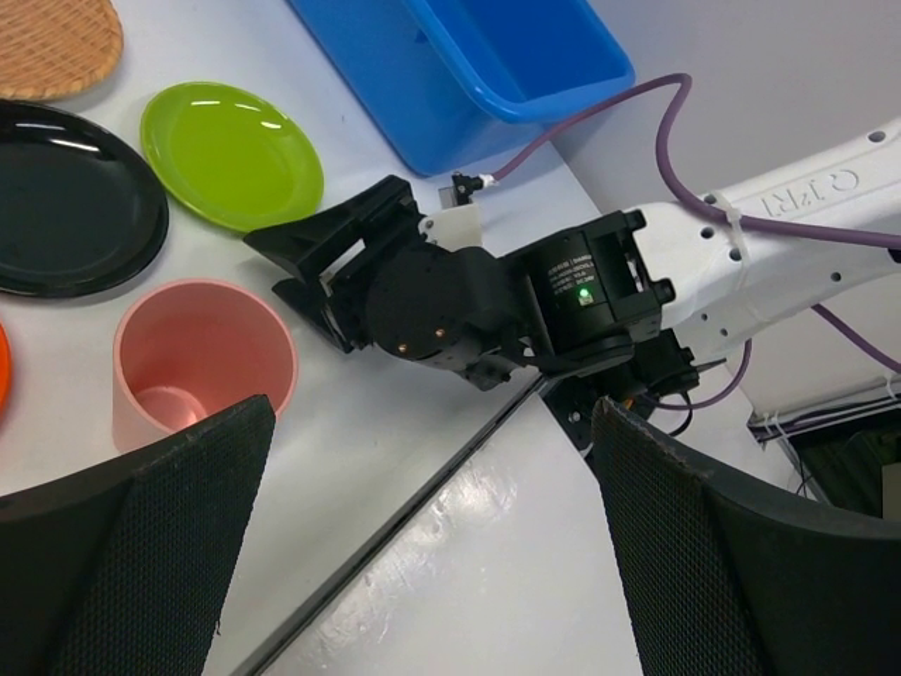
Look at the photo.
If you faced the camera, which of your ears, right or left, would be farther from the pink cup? left
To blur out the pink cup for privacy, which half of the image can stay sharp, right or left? right
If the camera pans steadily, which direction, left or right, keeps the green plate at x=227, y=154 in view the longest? left
